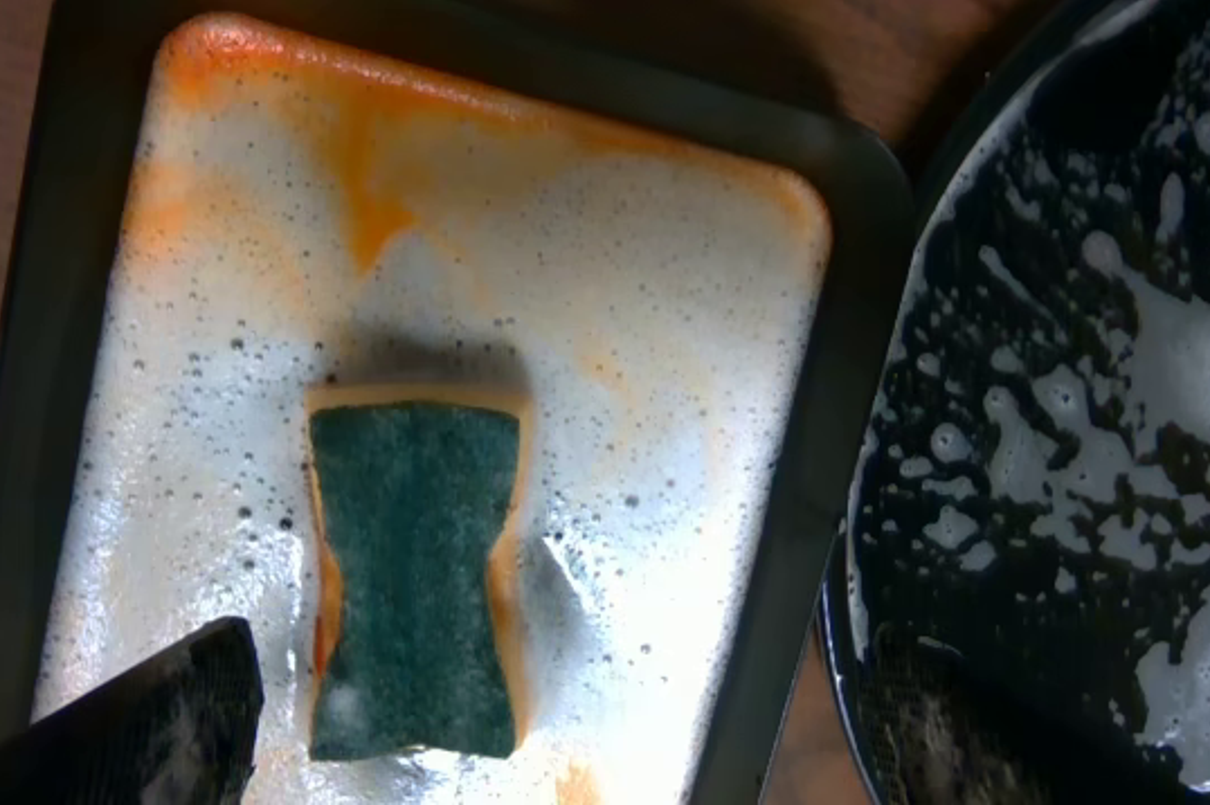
The round tray seen at [1098, 401] should sit in the middle of the final image. Trimming is not allowed, only adding canvas: which side, left or right?
A) right
B) left
Answer: A
For a grab at the centre of this view, which way should the robot correct to get the green sponge, right or left?
A) left
B) right
Answer: A
Does a rightward nudge carry the green sponge away from the centre or toward the centre of the image?
A) toward the centre
B) away from the centre
Answer: A
